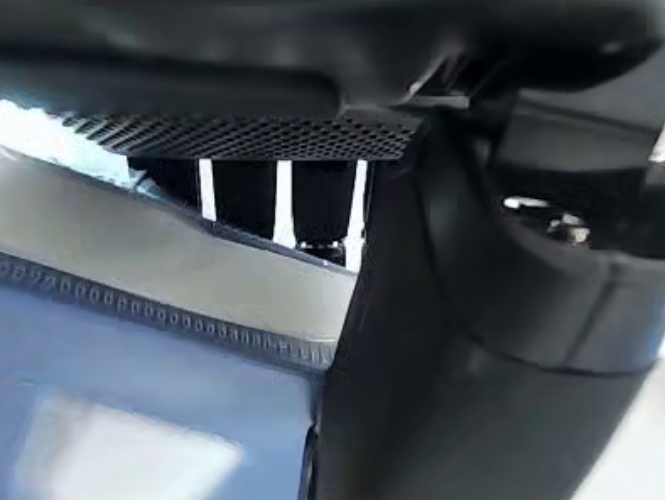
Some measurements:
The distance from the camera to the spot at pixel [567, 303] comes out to 5.7 centimetres.
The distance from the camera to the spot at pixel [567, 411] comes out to 6.5 centimetres.
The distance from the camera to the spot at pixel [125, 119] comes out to 7.6 centimetres.
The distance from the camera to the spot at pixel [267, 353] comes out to 8.7 centimetres.
